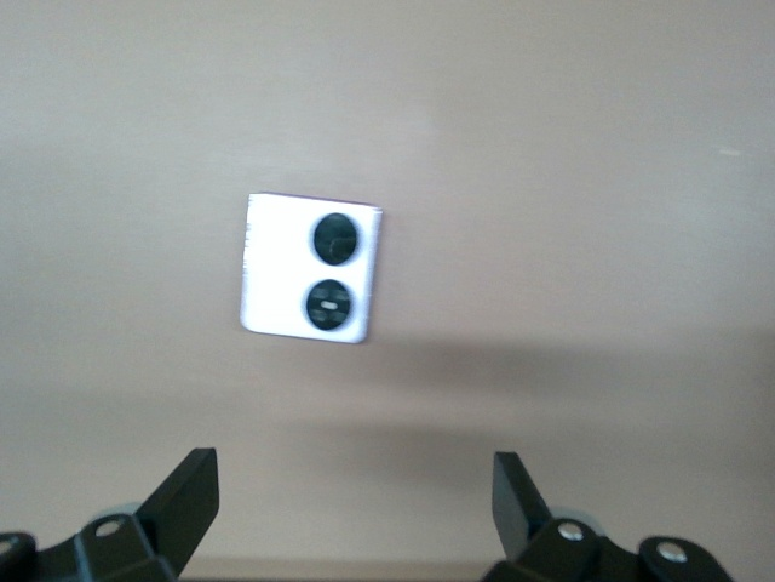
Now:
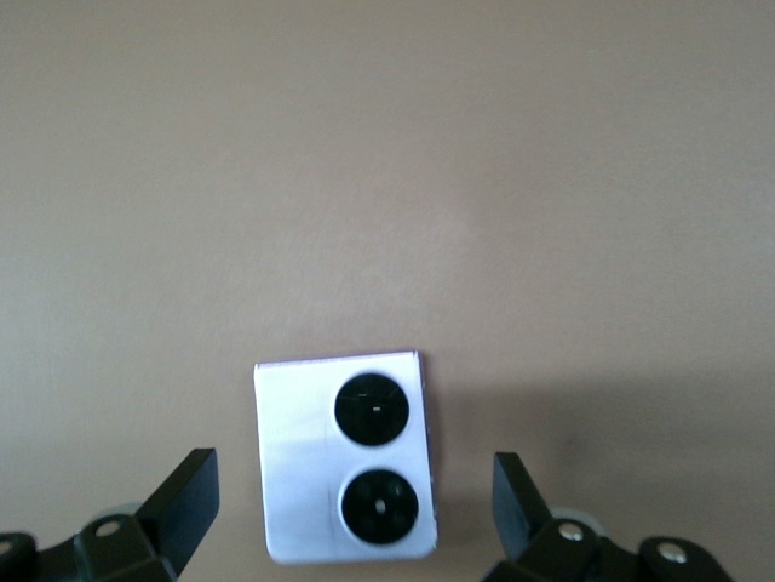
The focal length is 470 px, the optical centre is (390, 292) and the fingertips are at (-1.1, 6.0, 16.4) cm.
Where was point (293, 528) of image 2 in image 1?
[263, 308]
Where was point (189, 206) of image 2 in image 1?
[214, 56]
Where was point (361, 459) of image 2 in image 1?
[323, 271]
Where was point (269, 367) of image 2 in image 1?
[263, 196]
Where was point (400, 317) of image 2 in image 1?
[368, 181]
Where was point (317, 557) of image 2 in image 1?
[278, 330]
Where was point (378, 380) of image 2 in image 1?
[345, 220]
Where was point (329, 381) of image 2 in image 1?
[309, 214]
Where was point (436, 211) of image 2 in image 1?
[408, 109]
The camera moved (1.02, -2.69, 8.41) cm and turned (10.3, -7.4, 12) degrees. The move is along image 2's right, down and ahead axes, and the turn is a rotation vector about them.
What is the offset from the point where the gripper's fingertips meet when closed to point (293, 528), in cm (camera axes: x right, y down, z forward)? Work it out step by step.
Match in image 1: (263, 308)
Lens distortion: small
Corrected for the turn = (263, 308) rotated by (-10.3, 7.4, -12) degrees = (338, 412)
Disparity in y = 412 − 528 = -116 px
Pixels from centre = 412 − 292 = 120 px
Depth = (focal length × move down − pixels from centre × move ahead) ÷ disparity = (470 × (-2.69) − 120 × 8.41) ÷ (-116) = (-1264.3 − 1009.2) ÷ (-116) = -2273.5 ÷ (-116) = 19.6 cm
Right of the camera = (x − centre x) × depth ÷ focal length = (293 − 390) × 19.6 ÷ 470 = -4.0 cm
Down from the camera = (y − centre y) × depth ÷ focal length = (528 − 292) × 19.6 ÷ 470 = 9.8 cm
Offset = (right, down, depth) − fingertips = (-4.0, 9.8, 19.6) − (-1.1, 6.0, 16.4) = (-2.9, 3.8, 3.2) cm
Is that point where the fingertips would close? no
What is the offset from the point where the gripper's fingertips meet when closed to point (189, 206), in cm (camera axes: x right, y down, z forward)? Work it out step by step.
Match in image 1: (214, 56)
Lens distortion: small
Corrected for the turn = (214, 56) rotated by (-10.3, 7.4, -12) degrees = (257, 191)
Disparity in x = 257 − 189 = 68 px
Pixels from centre = 257 − 390 = -133 px
Depth = (focal length × move right − pixels from centre × move ahead) ÷ disparity = (470 × 1.02 − (-133) × 8.41) ÷ 68 = (479.4 − (-1118.53)) ÷ 68 = 1597.93 ÷ 68 = 23.5 cm
Right of the camera = (x − centre x) × depth ÷ focal length = (189 − 390) × 23.5 ÷ 470 = -10.1 cm
Down from the camera = (y − centre y) × depth ÷ focal length = (206 − 292) × 23.5 ÷ 470 = -4.3 cm
Offset = (right, down, depth) − fingertips = (-10.1, -4.3, 23.5) − (-1.1, 6.0, 16.4) = (-9.0, -10.3, 7.1) cm
Is that point where the fingertips would close? no
